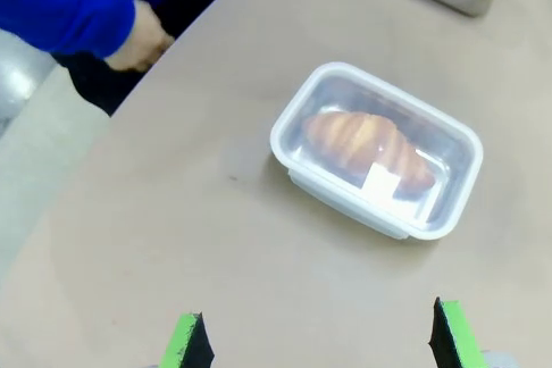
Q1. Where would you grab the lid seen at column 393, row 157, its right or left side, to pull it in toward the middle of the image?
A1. Left.

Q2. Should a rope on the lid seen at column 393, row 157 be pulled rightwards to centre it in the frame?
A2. No.

